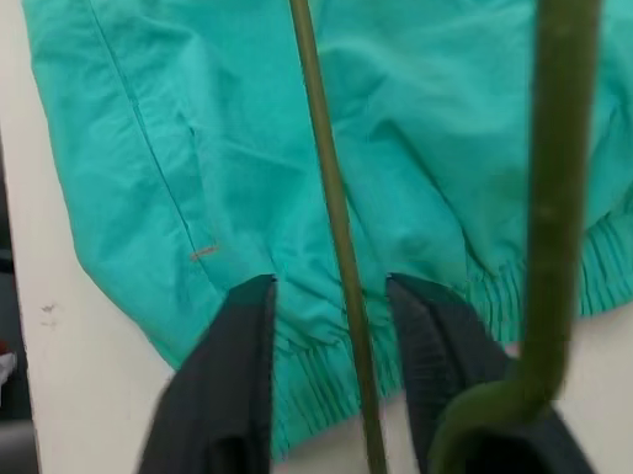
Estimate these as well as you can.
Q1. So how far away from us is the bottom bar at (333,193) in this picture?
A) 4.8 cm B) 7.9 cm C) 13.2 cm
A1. C)

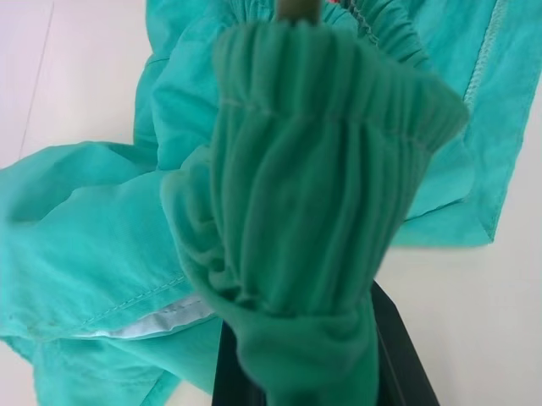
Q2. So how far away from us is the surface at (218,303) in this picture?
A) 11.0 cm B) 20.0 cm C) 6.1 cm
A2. C)

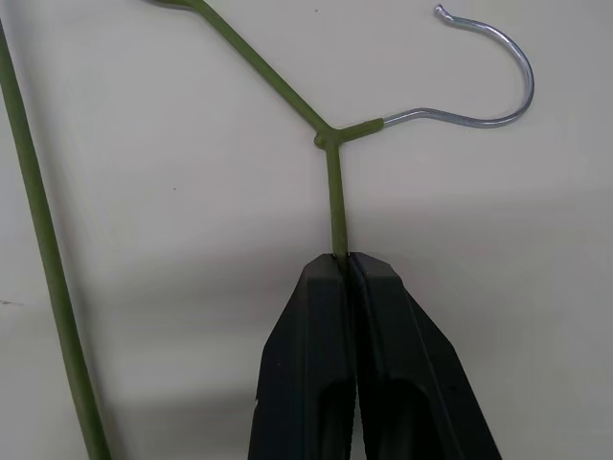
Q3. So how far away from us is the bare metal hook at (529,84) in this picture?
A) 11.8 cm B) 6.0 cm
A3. A)

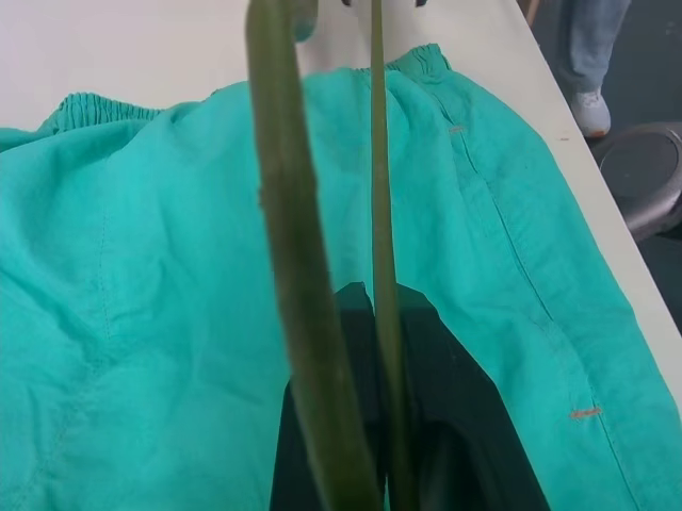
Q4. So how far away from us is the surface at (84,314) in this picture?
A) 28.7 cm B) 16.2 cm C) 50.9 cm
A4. B)

